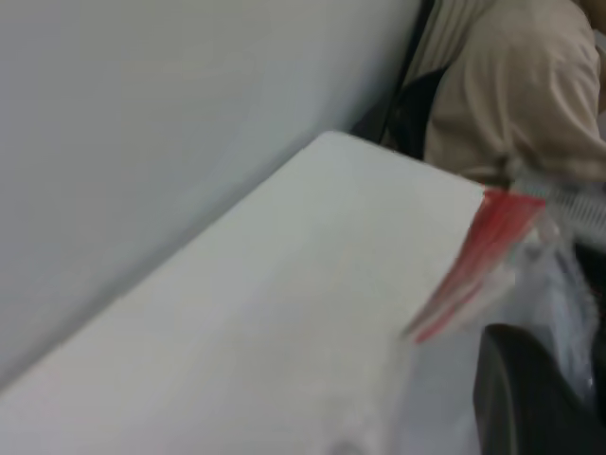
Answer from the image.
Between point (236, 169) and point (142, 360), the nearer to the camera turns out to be point (142, 360).
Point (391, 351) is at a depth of forty-nine centimetres.
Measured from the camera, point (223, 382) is forty-two centimetres away.
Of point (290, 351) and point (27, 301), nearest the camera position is point (27, 301).
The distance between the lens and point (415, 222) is sixty-five centimetres.
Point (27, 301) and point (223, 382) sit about fifteen centimetres from each other.
